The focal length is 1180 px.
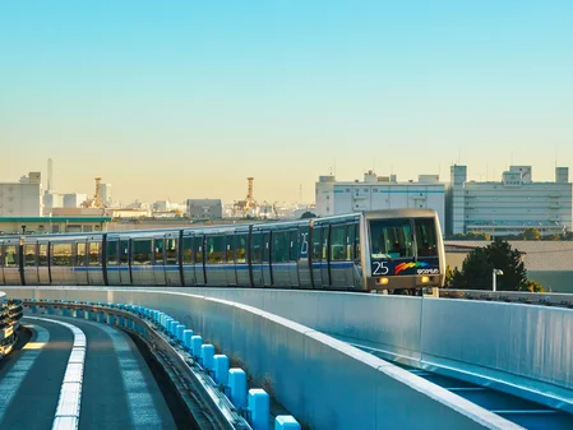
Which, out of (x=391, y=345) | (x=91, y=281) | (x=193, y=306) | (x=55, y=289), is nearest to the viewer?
(x=391, y=345)

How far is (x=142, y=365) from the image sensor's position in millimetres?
21909

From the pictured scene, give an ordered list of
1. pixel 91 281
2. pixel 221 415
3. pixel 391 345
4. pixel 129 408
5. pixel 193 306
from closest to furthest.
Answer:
pixel 221 415, pixel 129 408, pixel 391 345, pixel 193 306, pixel 91 281

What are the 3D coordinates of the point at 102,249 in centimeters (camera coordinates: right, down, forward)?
(-871, 163, 5583)

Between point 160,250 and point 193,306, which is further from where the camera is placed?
point 160,250

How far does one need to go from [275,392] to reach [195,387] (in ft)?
11.0

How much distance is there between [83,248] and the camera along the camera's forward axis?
56.6 meters

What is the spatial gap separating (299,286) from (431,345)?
23.3 metres

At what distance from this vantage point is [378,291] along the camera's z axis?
3642 cm

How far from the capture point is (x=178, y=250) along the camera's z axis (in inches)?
2032

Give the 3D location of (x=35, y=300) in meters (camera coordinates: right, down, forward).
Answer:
(-9.94, 3.38, 46.55)

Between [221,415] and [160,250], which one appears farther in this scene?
[160,250]

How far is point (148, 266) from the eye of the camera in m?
53.4

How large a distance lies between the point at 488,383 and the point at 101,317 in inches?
996

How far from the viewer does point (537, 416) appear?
13397 mm

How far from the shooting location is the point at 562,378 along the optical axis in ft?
45.3

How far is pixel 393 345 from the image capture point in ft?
65.4

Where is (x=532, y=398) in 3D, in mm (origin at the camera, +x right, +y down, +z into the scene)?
(3007, 2243, 14405)

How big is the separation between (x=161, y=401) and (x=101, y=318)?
23.2 m

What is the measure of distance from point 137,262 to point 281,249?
12.9 meters

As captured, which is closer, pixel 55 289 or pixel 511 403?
pixel 511 403

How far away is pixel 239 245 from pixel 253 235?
1499 mm

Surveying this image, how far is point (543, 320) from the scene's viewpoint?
14.6m
